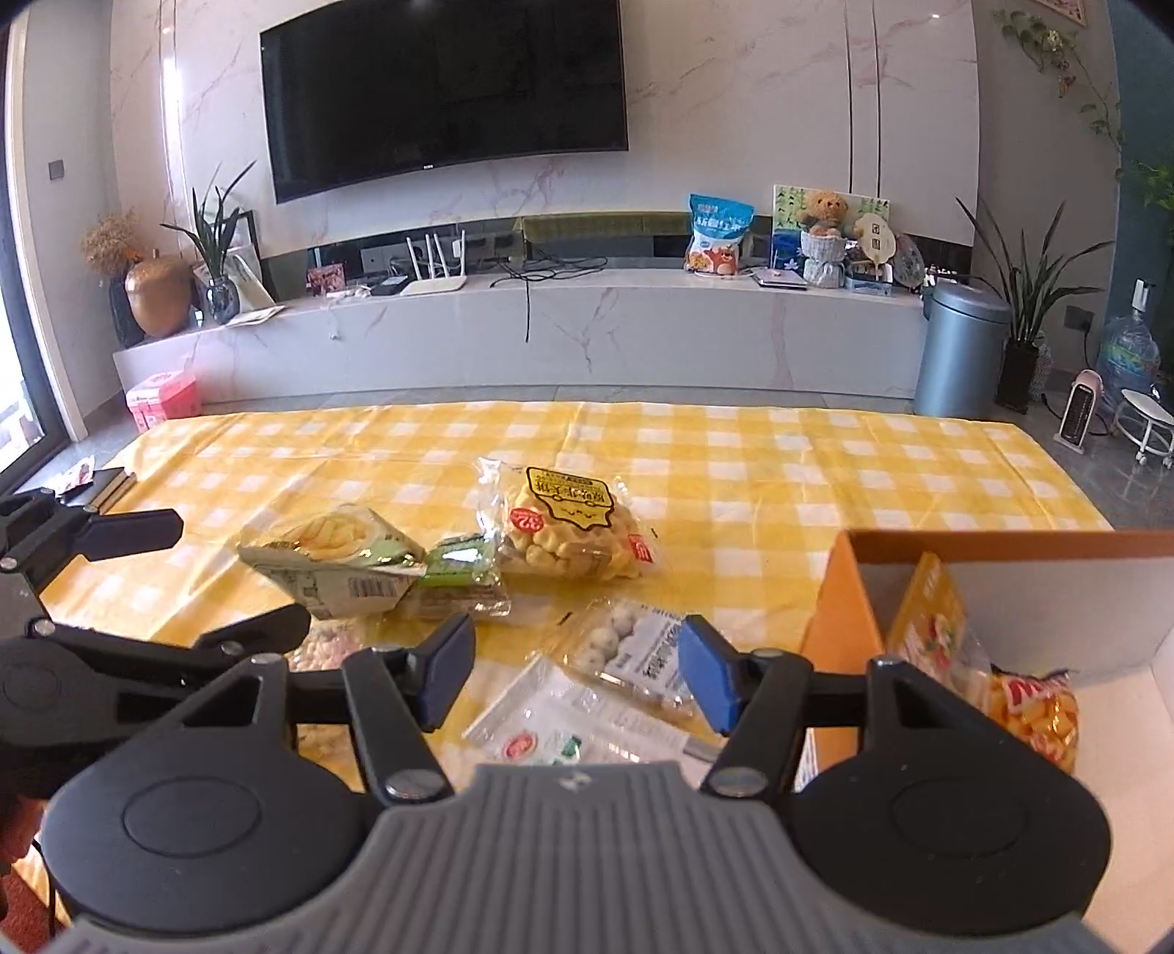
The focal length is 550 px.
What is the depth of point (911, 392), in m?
1.42
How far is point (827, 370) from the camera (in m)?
1.45
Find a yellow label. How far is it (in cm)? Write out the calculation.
Pixel: (580, 501)
Edge pixels: (532, 492), (613, 509)
Size in pixels = √((613 − 532)² + (509 − 492)²) = 83 px
True size ≈ 5.3 cm
Distance = focal length × true size / size in pixels = 550 × 5.3 / 83 = 35.1 cm
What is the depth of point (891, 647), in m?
0.15
